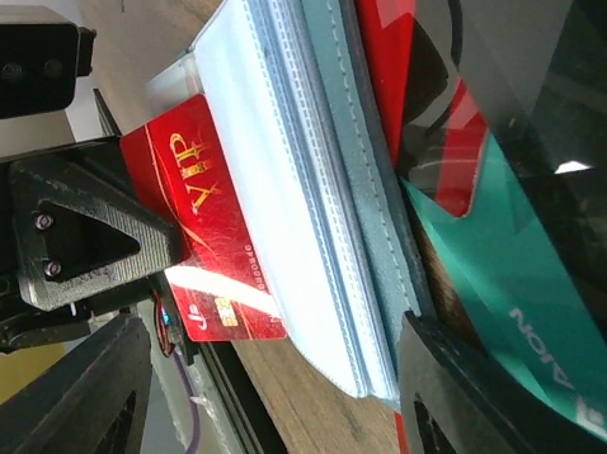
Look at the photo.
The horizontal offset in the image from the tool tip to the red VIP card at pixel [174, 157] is 3.6 cm to the left.
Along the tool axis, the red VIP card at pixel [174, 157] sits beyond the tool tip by 9.0 cm.
